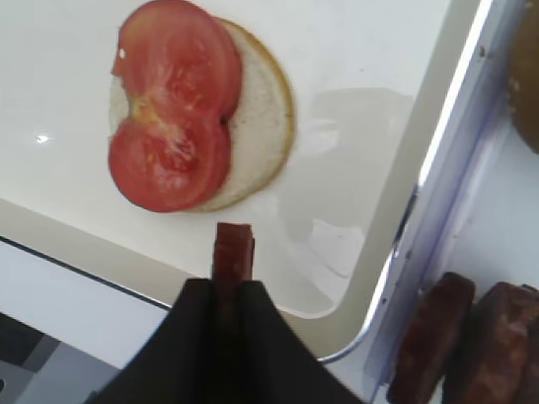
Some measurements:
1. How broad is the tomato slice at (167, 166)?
about 3.9 centimetres
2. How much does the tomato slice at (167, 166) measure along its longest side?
about 5.6 centimetres
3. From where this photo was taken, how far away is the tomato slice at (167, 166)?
about 21.3 centimetres
